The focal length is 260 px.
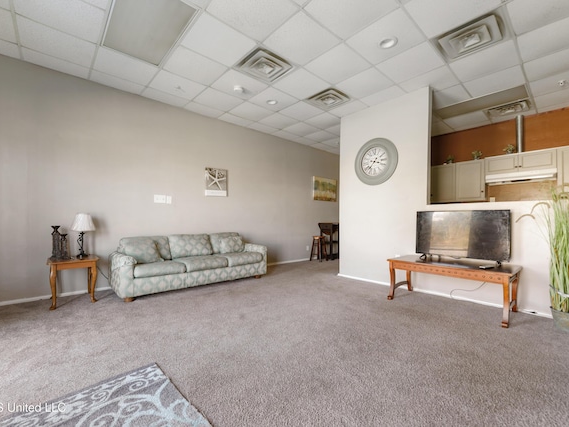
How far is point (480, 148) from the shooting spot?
4.92m

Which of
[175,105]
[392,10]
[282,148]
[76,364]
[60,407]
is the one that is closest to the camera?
[60,407]

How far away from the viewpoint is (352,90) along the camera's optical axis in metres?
3.84

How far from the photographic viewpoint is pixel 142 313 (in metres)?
2.96

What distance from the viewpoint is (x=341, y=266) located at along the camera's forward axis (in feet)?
15.6

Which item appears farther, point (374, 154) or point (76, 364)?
point (374, 154)

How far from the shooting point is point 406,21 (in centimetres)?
246

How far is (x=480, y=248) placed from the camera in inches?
117

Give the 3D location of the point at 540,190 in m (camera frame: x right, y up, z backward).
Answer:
(4.39, 0.39, -4.20)

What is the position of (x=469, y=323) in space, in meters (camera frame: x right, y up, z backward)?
(1.87, -1.11, -2.52)

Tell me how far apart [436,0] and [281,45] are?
1.53m

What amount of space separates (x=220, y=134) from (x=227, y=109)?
64cm

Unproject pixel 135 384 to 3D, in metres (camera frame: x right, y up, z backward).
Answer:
(-0.92, -1.07, -1.68)

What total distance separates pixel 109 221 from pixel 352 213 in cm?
387

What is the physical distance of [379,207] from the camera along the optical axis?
167 inches

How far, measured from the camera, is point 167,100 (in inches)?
172

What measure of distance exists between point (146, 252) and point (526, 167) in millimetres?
6197

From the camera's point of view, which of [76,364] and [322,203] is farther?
[322,203]

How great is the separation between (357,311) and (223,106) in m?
3.85

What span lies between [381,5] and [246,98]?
2.41 meters

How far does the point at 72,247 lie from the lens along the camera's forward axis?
146 inches

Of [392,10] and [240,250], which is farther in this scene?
[240,250]

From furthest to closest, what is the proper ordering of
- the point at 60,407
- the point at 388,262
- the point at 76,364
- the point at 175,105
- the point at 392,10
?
the point at 175,105 → the point at 388,262 → the point at 392,10 → the point at 76,364 → the point at 60,407
